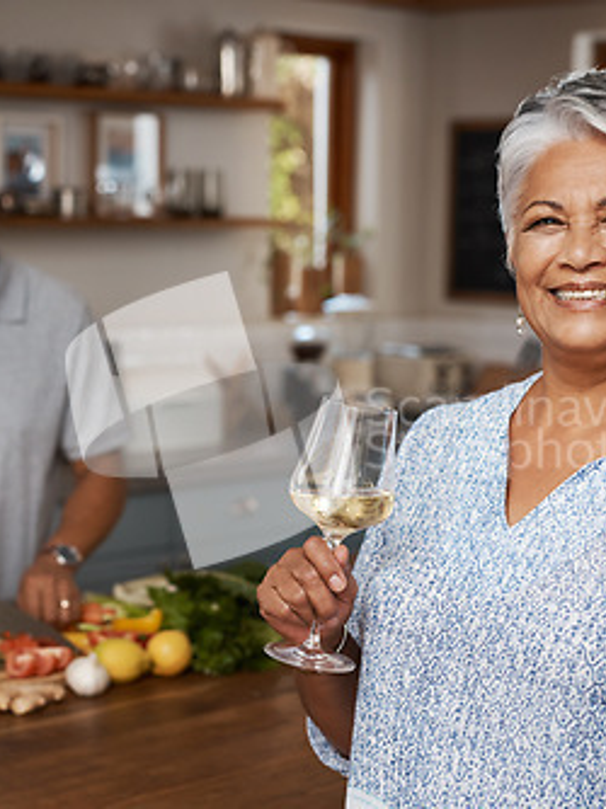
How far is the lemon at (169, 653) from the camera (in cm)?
252.9
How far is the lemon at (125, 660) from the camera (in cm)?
247.2
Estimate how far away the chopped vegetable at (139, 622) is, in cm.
265.8
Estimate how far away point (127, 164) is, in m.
5.781
